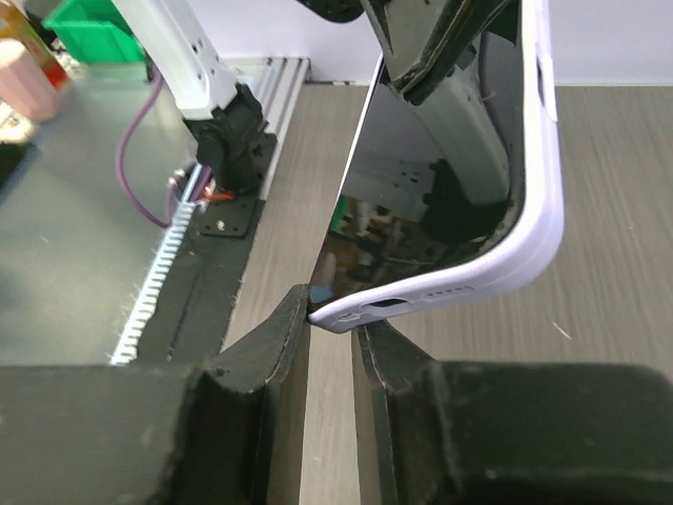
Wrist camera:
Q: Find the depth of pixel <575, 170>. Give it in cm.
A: 56.1 cm
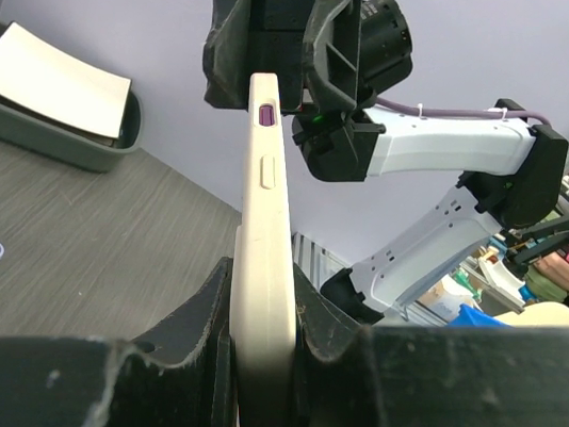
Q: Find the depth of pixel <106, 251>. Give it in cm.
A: 55.6 cm
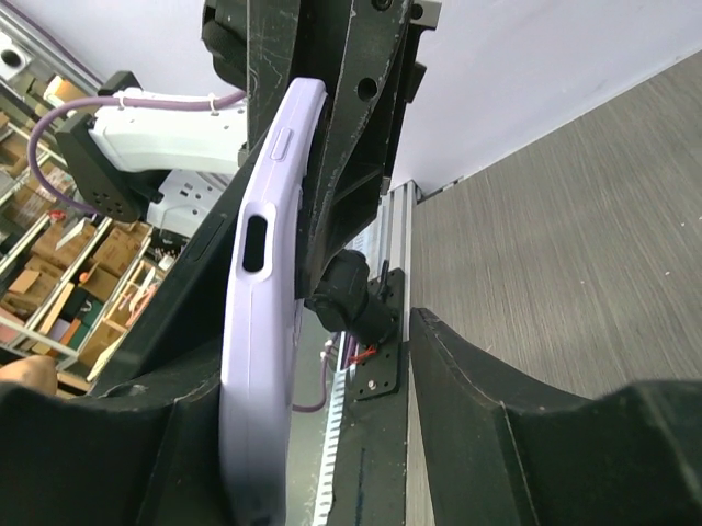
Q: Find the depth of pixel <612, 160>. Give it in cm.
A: 50.3 cm
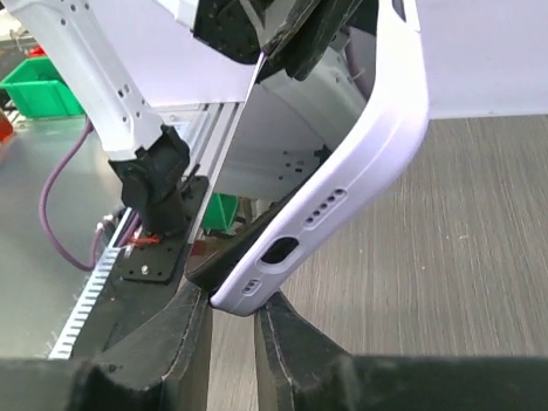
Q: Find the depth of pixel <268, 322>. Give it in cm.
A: 9.9 cm
